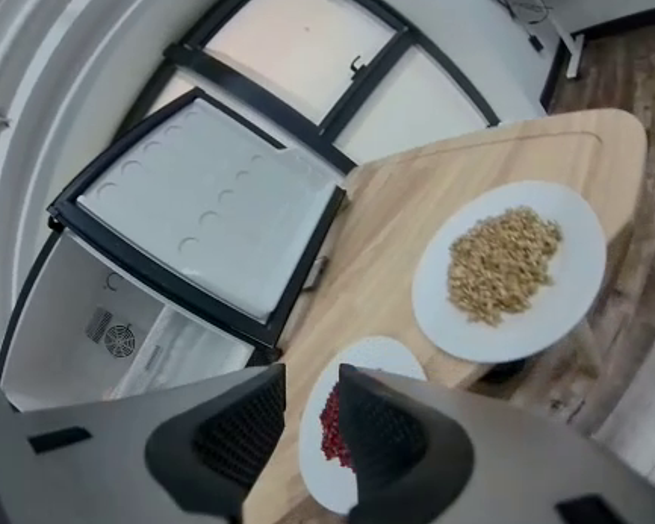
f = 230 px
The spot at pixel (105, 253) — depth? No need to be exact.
Approximately 26cm
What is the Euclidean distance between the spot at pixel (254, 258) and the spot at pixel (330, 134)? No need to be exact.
Approximately 85cm
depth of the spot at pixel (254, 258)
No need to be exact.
Approximately 39cm
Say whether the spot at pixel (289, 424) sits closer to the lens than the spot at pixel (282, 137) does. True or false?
True
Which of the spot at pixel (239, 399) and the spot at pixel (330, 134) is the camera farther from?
The spot at pixel (330, 134)
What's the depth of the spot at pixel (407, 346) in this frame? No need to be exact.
Approximately 19cm
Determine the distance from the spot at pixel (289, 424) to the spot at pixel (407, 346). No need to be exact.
Approximately 19cm
